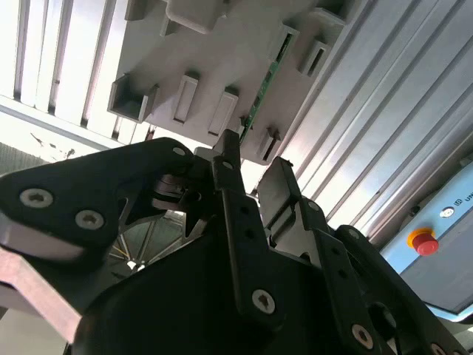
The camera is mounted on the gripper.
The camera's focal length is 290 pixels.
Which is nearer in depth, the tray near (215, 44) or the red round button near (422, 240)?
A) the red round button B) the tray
B
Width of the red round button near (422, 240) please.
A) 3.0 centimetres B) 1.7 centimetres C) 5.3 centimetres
A
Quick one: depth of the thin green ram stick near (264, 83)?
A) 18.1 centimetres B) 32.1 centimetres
B
